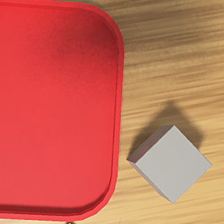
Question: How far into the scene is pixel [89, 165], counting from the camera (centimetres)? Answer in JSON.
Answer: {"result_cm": 34.7}

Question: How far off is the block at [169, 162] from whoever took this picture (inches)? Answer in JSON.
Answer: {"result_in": 12.4}

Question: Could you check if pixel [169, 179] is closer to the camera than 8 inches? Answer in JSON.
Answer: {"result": false}

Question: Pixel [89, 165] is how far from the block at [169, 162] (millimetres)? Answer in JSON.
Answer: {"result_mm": 72}

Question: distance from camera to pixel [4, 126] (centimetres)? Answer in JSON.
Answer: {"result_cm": 34.0}

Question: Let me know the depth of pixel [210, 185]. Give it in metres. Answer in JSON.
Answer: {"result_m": 0.363}

